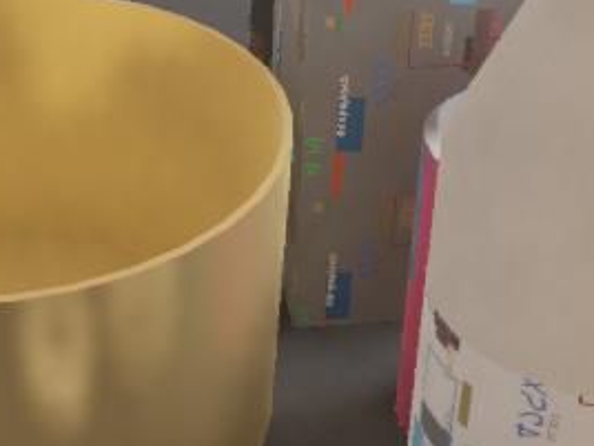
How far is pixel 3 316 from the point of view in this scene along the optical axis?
37.3cm

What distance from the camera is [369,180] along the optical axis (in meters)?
0.520

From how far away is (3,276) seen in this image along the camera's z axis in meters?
0.566

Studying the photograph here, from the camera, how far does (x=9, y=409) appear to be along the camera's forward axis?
1.287ft

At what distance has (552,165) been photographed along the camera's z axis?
0.279 m

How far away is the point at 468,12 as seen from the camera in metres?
0.487

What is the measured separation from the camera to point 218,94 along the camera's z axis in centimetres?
51.7

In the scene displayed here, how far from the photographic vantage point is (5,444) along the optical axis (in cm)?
39.9

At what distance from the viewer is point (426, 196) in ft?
1.471
